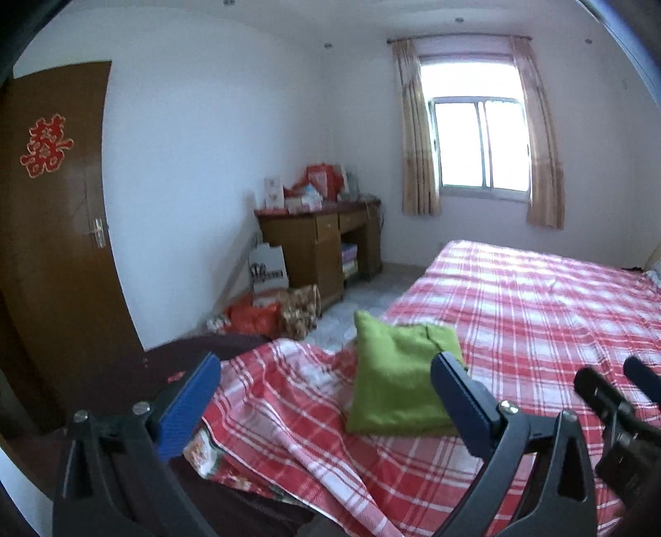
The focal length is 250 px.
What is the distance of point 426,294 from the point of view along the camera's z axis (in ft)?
2.506

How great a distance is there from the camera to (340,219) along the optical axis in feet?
6.427

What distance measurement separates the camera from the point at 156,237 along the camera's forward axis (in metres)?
1.332

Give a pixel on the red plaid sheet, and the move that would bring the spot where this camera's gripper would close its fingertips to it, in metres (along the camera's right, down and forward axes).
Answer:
(537, 314), offset (0.645, 0.064, 0.420)

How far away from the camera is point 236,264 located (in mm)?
1892

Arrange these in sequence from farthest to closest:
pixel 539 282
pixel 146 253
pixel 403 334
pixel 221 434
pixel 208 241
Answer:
pixel 208 241 > pixel 146 253 > pixel 539 282 > pixel 403 334 > pixel 221 434

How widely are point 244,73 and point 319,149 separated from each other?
1.178 m

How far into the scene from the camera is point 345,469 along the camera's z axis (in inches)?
10.38

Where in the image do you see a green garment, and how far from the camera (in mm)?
(397, 380), 362 mm

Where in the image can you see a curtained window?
(479, 145)

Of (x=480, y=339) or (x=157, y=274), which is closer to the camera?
(x=480, y=339)

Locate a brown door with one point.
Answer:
(54, 231)

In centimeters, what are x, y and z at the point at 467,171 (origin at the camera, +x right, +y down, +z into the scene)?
(138.2, -105.5, 196.5)

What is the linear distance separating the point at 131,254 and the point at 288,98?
6.441 feet

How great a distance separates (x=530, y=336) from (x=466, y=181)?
207.5cm

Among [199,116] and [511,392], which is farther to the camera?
[199,116]

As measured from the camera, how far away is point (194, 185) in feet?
4.883

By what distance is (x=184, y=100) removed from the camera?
1.221 m

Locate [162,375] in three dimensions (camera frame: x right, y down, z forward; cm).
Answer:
(-36.5, 21.4, 46.2)

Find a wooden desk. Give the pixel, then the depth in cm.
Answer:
(318, 248), 179.0 cm

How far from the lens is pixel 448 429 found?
0.295 metres

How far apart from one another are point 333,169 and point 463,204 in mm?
1304
